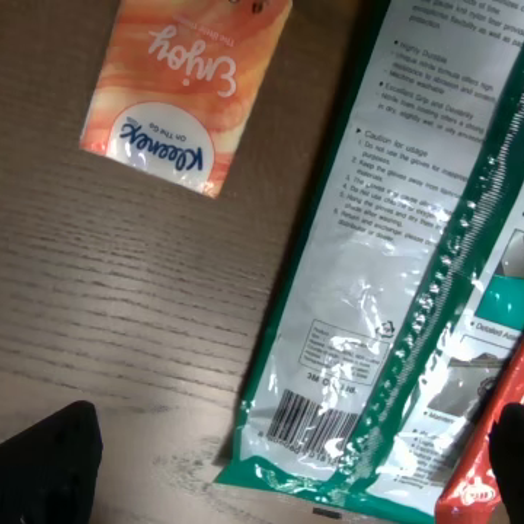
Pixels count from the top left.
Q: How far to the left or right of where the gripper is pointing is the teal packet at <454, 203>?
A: Right 2.5 inches
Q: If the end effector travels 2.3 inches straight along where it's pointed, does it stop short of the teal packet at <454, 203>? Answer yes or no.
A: Yes
